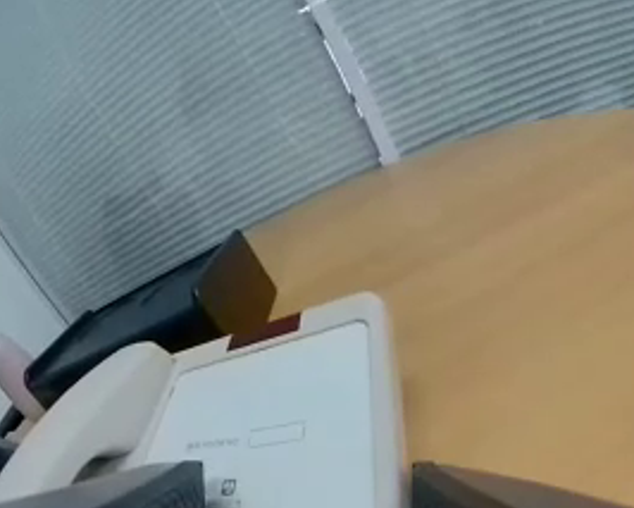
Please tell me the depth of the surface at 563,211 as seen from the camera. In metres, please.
0.281 metres.
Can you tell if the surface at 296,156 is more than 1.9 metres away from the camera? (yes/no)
No.
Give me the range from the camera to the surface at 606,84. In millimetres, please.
640 millimetres.
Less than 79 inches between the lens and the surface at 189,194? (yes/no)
Yes.
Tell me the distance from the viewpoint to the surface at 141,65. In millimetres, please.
710 millimetres.
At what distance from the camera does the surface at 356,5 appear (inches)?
25.0 inches.
